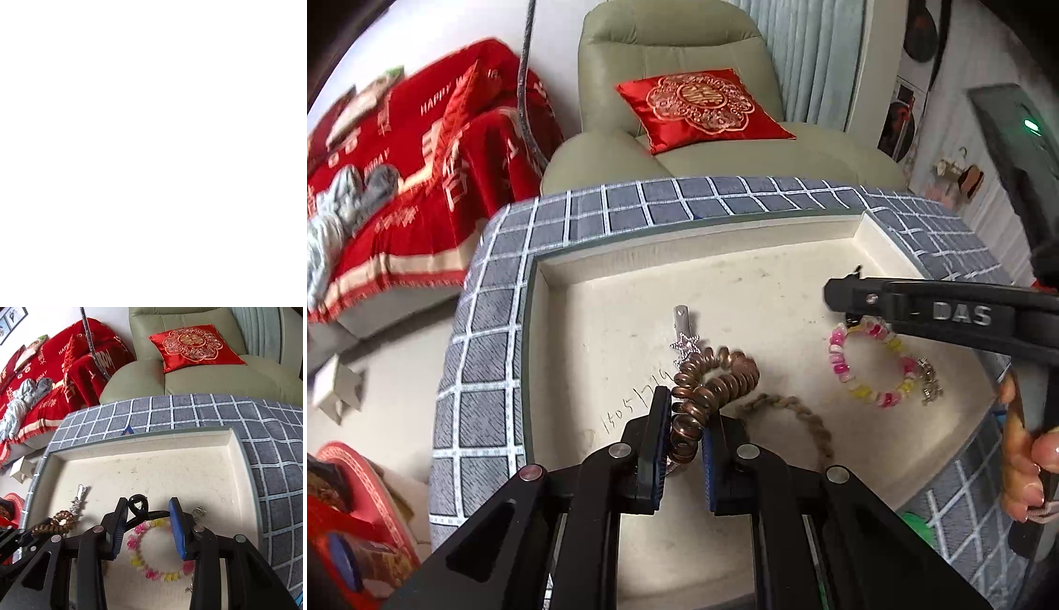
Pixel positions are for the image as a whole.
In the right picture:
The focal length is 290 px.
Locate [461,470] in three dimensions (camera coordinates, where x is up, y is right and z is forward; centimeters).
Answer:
(-8.8, -13.2, 11.5)

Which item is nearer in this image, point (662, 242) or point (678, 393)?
point (678, 393)

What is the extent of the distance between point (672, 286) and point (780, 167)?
527mm

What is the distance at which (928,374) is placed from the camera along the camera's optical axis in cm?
15.0

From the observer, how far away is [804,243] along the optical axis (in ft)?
0.779

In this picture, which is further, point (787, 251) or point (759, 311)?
point (787, 251)

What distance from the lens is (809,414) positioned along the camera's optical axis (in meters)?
0.143

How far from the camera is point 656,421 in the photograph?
0.094m

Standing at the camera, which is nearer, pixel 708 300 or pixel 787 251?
pixel 708 300

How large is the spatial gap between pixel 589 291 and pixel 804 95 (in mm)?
1237

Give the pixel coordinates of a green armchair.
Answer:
(683, 42)

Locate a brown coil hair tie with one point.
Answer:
[716,381]

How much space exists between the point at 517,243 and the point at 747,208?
0.753 ft

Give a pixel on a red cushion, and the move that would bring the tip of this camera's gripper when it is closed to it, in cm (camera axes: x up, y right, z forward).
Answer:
(701, 108), offset (60.7, 4.2, 49.6)

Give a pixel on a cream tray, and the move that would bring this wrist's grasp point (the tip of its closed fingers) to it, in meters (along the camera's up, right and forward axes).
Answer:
(729, 262), offset (0.080, 0.034, 0.087)

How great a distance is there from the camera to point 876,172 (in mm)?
590

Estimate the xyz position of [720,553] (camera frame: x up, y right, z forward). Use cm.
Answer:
(-10.9, 1.6, 10.3)

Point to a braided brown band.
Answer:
[800, 417]

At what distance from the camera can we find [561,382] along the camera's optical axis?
0.154 m

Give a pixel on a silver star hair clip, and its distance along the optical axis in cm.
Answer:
[683, 329], 17.0 cm

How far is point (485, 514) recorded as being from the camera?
0.047 m

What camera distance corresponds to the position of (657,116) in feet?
2.075

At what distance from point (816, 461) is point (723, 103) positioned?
0.858 metres
